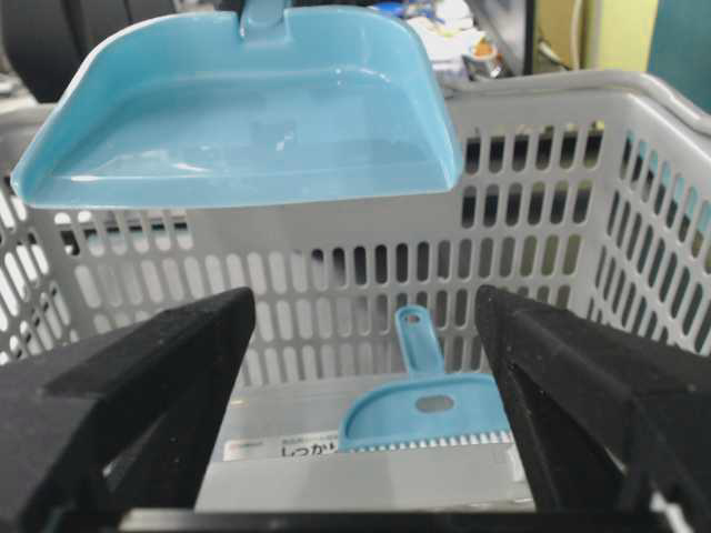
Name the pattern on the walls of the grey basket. Rows of rounded vertical slots
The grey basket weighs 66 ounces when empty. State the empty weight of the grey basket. The grey basket weighs 66 ounces when empty.
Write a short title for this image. Blue Dustpan and Brush with Grey Basket
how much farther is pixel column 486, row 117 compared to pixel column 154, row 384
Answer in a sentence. The distance from the camera to pixel column 486, row 117 exceeds that to pixel column 154, row 384 by 34.5 centimeters.
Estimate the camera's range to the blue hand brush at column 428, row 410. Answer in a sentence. The estimated depth of the blue hand brush at column 428, row 410 from the camera is 42.5 centimeters.
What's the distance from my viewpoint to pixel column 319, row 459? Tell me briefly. Pixel column 319, row 459 sits 21.3 centimeters from the camera.
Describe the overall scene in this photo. A gripper with two dark fingers reaches into a grey plastic basket with slotted sides. A light blue dustpan is near the top of the view, and a matching hand brush rests on a pale box inside the basket. Some blurry clutter is visible in the background.
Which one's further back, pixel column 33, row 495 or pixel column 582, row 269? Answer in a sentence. Ranking pixel column 33, row 495 and pixel column 582, row 269 by depth, the farther comes out as pixel column 582, row 269.
